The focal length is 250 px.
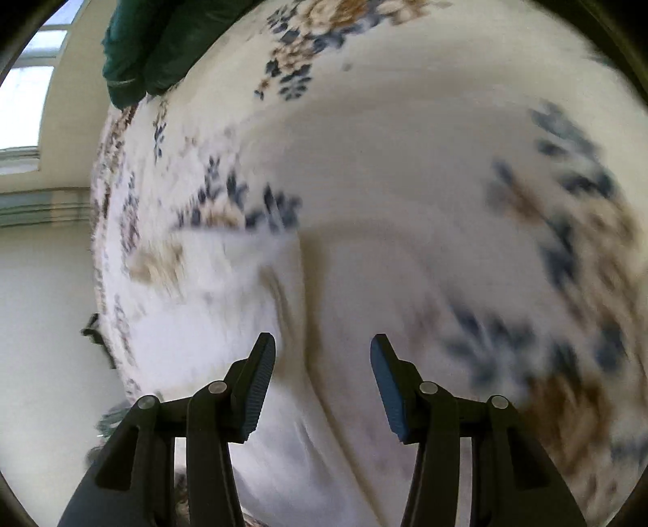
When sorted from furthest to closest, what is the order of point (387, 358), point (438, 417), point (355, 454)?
point (355, 454), point (387, 358), point (438, 417)

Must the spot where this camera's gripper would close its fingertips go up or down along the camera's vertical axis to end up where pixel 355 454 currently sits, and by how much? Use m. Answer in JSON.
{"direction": "down", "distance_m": 0.134}

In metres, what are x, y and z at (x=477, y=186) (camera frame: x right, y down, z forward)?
(0.101, -0.055, 0.129)

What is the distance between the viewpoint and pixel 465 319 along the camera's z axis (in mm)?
145

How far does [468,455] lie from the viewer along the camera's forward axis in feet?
0.461

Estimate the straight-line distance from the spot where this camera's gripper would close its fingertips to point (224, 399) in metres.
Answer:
0.067

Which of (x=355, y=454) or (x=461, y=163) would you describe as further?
(x=355, y=454)

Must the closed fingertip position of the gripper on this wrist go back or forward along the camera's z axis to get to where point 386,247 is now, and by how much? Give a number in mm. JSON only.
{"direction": "forward", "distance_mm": 38}

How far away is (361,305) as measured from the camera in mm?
180

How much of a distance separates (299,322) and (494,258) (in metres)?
0.156

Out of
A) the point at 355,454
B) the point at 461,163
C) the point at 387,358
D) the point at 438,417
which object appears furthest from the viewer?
the point at 355,454

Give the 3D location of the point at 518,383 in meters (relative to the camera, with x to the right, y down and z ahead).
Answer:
(0.144, 0.080, 0.124)

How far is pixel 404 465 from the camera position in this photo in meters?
0.168

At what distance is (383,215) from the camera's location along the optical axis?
0.545ft

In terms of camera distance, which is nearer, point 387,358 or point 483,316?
point 387,358

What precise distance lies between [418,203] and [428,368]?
0.379 feet

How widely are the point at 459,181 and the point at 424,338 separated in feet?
0.355

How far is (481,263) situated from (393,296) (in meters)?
0.066

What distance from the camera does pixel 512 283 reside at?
12.6cm

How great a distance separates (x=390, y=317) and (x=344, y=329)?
0.124 ft

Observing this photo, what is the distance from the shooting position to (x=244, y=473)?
0.872 ft

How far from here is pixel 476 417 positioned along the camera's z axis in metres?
0.061

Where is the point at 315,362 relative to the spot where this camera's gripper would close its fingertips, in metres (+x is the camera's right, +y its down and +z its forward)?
(-0.004, 0.039, 0.073)

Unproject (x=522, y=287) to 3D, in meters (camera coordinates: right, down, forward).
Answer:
(0.131, 0.010, 0.122)

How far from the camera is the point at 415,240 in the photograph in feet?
0.515

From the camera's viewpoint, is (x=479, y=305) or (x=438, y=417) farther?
(x=479, y=305)

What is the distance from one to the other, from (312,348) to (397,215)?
0.125 m
